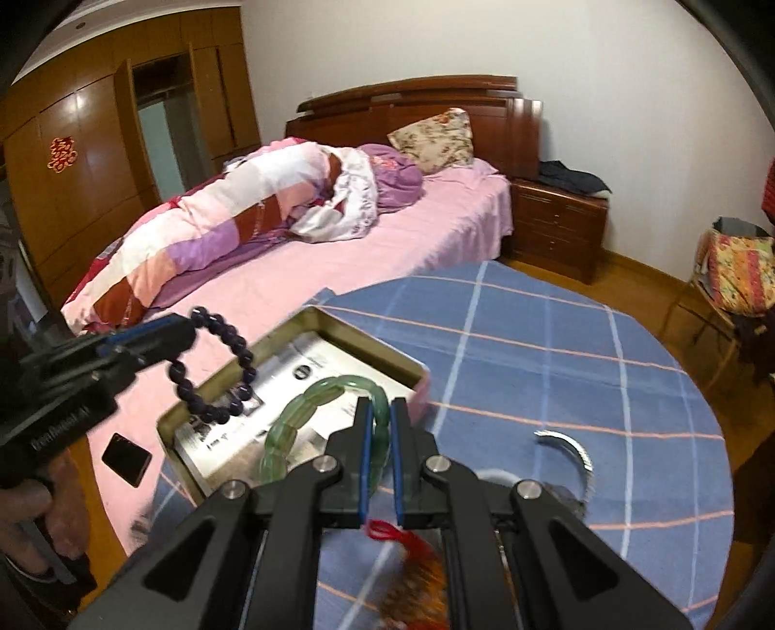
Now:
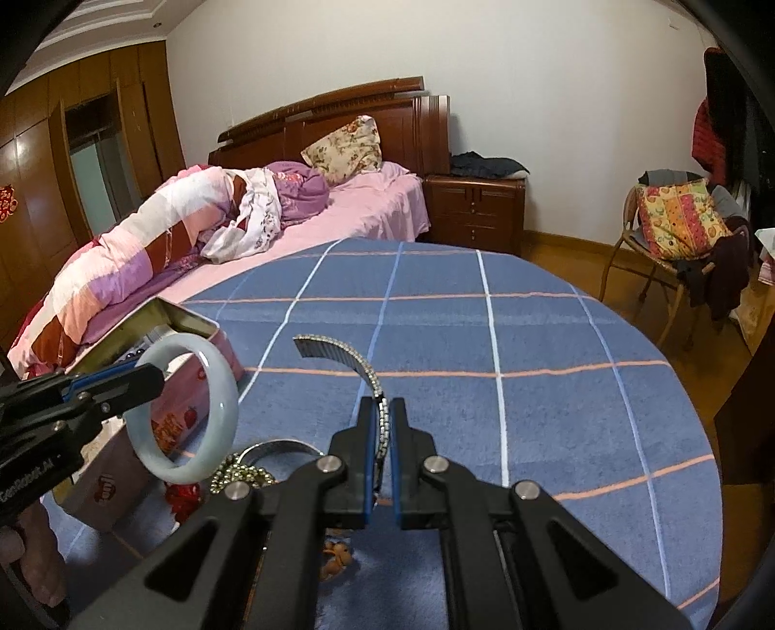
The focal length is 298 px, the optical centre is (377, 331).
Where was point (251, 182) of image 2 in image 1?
[346, 163]
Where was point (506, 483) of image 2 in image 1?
[627, 514]
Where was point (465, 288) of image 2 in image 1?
[605, 350]
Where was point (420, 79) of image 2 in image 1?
[514, 79]
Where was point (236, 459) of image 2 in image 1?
hidden
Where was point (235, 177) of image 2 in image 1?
[330, 155]
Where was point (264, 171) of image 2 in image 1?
[358, 152]
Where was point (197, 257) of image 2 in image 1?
[285, 232]
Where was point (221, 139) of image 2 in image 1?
[300, 109]
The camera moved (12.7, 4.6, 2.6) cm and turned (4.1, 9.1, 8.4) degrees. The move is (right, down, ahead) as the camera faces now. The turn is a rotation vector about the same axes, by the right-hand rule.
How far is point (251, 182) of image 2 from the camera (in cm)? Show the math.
Match in image 1: (346, 163)
Lens distortion: too large to triangulate
Depth by eye ≈ 96.7 cm
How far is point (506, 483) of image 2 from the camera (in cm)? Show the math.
Match in image 1: (627, 514)
Lens distortion: too large to triangulate
Depth by eye ≈ 13.2 cm
